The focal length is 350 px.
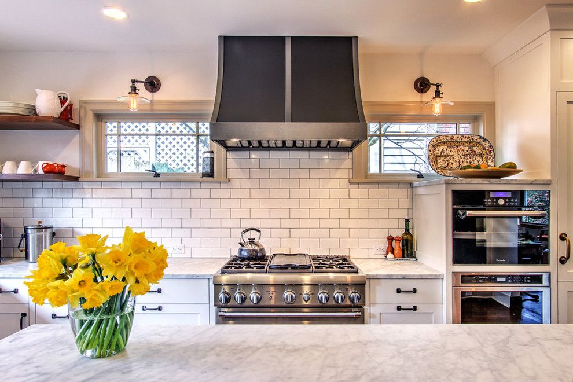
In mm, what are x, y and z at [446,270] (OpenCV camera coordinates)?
(1061, 528, 2291)

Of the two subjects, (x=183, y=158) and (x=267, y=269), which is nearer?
(x=267, y=269)

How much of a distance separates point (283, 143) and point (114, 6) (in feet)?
4.56

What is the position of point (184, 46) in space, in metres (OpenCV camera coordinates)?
(-0.82, -1.16, 2.77)

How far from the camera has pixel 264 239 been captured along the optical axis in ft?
9.60

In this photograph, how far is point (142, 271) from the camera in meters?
0.91

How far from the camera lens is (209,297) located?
91.9 inches

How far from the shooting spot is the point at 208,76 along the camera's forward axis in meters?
2.90

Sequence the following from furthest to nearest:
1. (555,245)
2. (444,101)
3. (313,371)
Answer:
(444,101) > (555,245) > (313,371)

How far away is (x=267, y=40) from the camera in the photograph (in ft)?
8.38

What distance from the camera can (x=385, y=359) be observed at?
977 millimetres

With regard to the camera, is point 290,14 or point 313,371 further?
point 290,14

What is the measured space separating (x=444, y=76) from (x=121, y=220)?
2.99 m

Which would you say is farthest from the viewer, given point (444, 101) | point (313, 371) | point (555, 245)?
point (444, 101)

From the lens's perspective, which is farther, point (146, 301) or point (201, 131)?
point (201, 131)

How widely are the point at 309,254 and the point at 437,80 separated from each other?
183cm

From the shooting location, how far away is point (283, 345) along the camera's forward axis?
107 centimetres

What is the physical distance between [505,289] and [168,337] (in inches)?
85.0

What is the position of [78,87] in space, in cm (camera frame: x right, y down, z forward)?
(-175, -87, 290)

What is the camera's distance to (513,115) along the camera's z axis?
265 centimetres

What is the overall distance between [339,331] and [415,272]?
135 cm

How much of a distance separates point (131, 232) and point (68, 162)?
246cm

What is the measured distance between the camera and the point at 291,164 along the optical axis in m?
2.92
